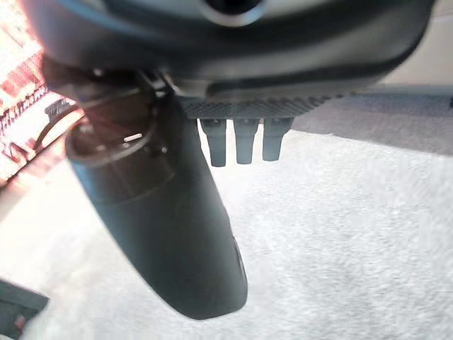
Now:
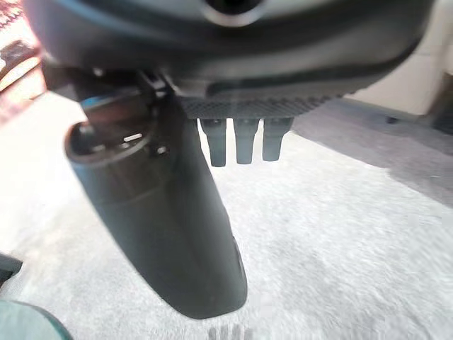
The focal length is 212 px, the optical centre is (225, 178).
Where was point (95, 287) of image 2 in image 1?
[119, 328]
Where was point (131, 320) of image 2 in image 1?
out of view
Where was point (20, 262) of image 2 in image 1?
[46, 299]
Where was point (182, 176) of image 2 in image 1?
on the gripper
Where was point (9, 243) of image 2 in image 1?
[39, 279]
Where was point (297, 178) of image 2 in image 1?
[348, 183]
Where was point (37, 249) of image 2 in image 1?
[64, 285]
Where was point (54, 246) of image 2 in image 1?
[80, 281]
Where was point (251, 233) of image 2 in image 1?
[299, 253]
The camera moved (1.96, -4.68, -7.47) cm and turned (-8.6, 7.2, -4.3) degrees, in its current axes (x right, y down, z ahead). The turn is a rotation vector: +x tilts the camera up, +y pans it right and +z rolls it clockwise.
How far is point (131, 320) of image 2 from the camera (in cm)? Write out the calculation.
Same point in image 1: out of view, so can't triangulate
Depth ≈ 52.3 cm
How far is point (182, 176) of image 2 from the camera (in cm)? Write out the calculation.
Same point in image 1: it moves with the camera, so can't triangulate
Depth ≈ 6.2 cm
